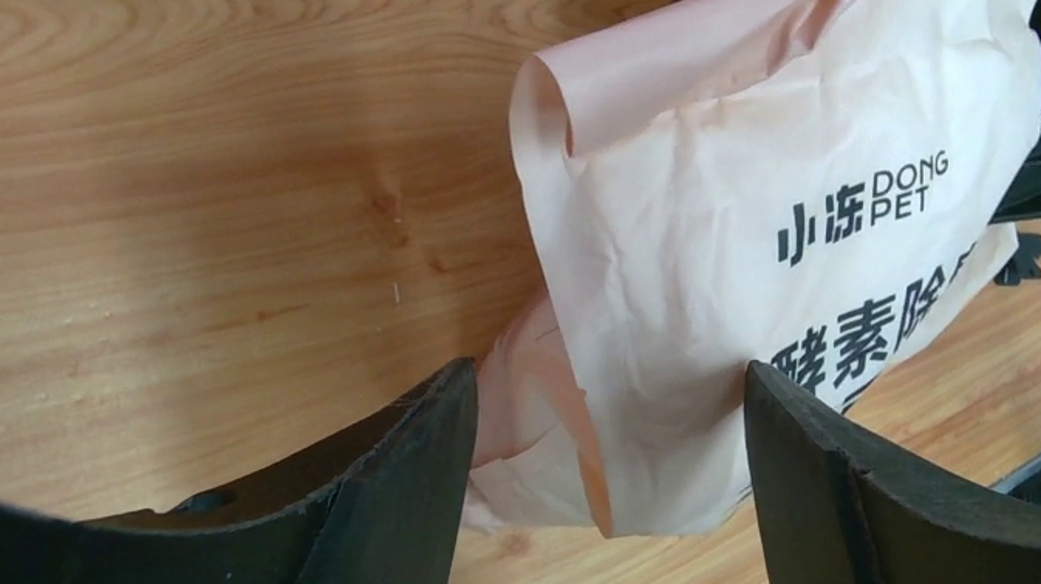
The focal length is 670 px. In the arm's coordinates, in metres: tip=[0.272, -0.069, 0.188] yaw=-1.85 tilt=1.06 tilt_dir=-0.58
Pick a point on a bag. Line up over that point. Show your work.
Bag: pixel (774, 138)
Going straight down, the gripper lands at: (608, 368)
Gap right in the image ≈ 0.024 m
Gap up in the image ≈ 0.048 m
Image right, in the arm's axes = (cos(yaw), sin(yaw)) = (cos(-1.85), sin(-1.85)) = (-0.276, -0.961)
Image up, in the arm's axes = (-sin(yaw), cos(yaw)) = (0.961, -0.276)
Move = gap right × image right + gap up × image up = 0.024 × (-0.276, -0.961) + 0.048 × (0.961, -0.276) = (0.040, -0.036) m
Target = tip + move = (0.272, -0.069) + (0.040, -0.036) = (0.312, -0.105) m
Distance to move = √(0.040² + (-0.036)²) = 0.054 m
Lined up before moving (within 0.02 m)? 0.054 ≥ 0.02, so no
